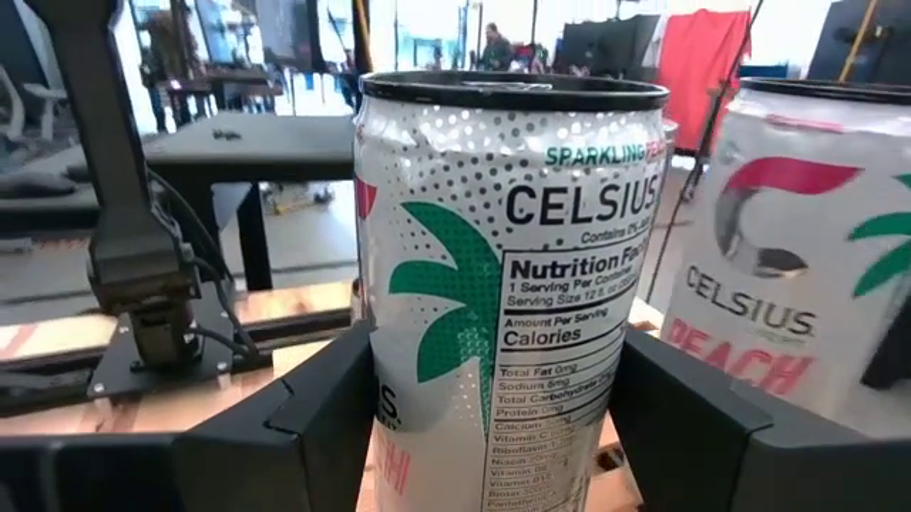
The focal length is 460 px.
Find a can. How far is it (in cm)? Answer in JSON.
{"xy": [789, 292], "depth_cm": 12.4}
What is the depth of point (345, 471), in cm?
7.7
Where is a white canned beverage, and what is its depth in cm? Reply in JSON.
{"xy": [510, 161], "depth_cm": 6.6}
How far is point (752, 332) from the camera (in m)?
0.132
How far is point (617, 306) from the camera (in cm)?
8.0
